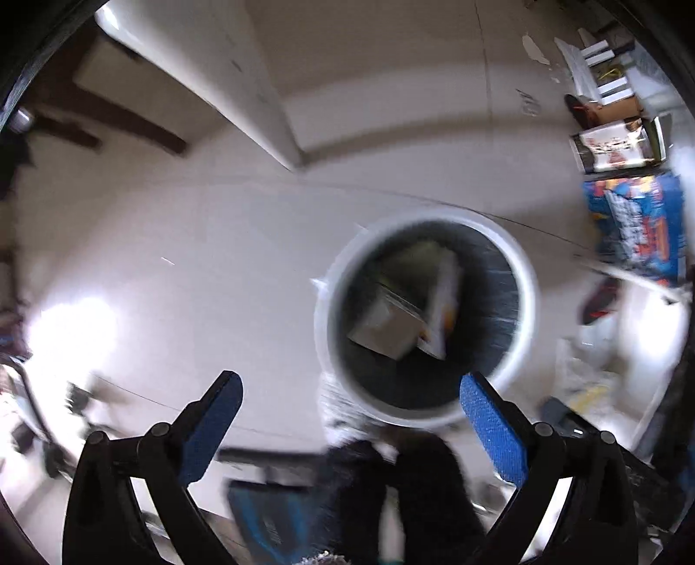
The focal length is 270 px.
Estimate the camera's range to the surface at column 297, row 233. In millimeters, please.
Its depth is about 523 mm.

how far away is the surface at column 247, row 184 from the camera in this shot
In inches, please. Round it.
Roughly 20 in from the viewpoint.

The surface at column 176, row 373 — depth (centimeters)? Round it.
Looks like 59 cm.

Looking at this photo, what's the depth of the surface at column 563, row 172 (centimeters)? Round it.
Its depth is about 48 cm.

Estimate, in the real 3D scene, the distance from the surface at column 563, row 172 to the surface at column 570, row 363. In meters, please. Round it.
Best guess: 0.53 m.

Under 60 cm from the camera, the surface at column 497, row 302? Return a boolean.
True

